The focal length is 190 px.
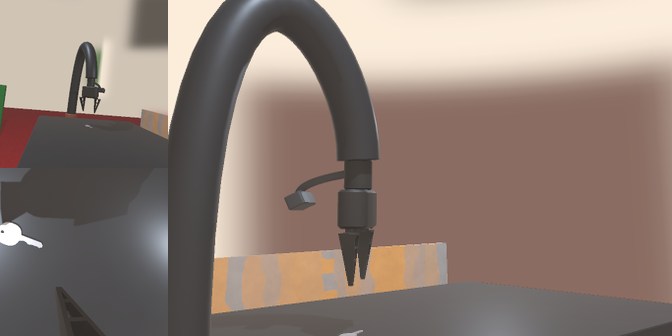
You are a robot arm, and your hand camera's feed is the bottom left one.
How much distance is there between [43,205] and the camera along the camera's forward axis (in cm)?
20.5

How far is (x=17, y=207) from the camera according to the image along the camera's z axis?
19.7 cm

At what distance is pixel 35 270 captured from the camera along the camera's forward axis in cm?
23.7

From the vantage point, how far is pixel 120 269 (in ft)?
0.90

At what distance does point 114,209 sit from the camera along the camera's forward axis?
233 mm

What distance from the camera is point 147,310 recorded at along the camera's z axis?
0.34 metres

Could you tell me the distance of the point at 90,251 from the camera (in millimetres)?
248

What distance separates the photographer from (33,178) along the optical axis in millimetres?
189
